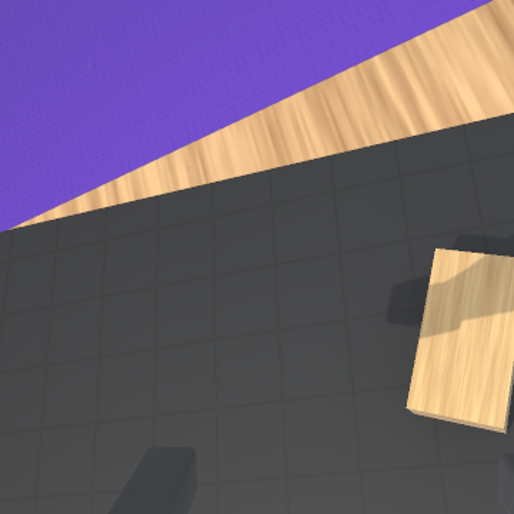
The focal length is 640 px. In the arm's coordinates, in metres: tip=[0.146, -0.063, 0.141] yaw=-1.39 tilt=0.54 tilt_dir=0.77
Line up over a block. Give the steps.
Block: at (470, 339)
Going straight down, the gripper lands at: (410, 480)
Error right in the picture: about 0.024 m
Error up in the picture: about 0.043 m
Picture right, in the arm's axes = (cos(yaw), sin(yaw)) = (cos(-1.39), sin(-1.39)) = (0.180, -0.984)
Picture up, in the arm's axes = (-sin(yaw), cos(yaw)) = (0.984, 0.180)
Move = error right * picture right + error up * picture up = 0.024 * (0.180, -0.984) + 0.043 * (0.984, 0.180) = (0.047, -0.016) m
Goal = tip + move = (0.146, -0.063) + (0.047, -0.016) = (0.193, -0.079) m
Length of the move = sqrt(0.047^2 + (-0.016)^2) = 0.050 m
Lined up before the move (within 0.02 m)? 0.050 >= 0.02, so no
